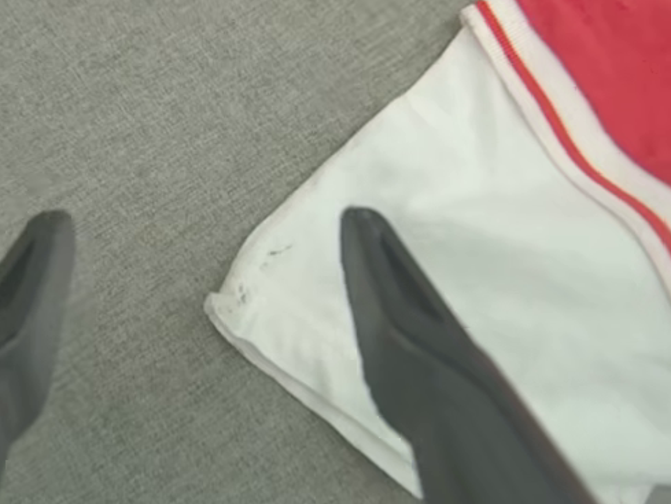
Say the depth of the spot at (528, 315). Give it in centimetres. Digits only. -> 19.7
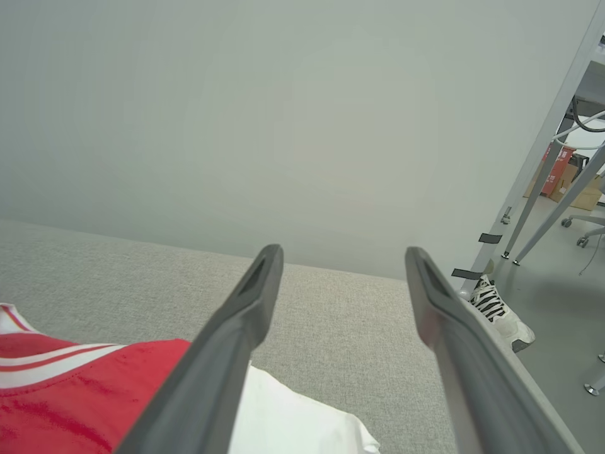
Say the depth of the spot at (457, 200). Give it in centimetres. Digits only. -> 55.8
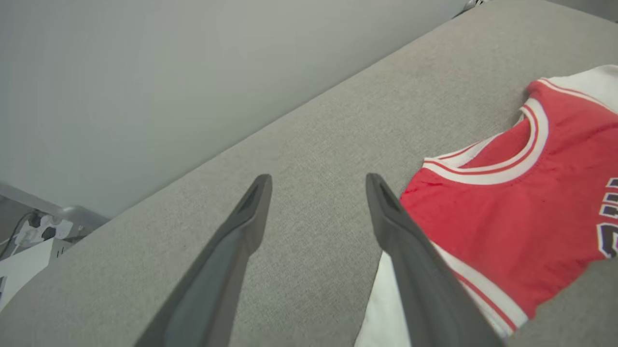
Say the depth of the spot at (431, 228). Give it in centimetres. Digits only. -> 21.1
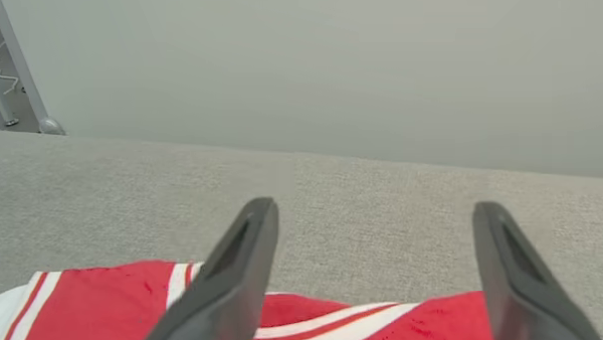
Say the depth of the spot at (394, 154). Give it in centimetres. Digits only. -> 64.0
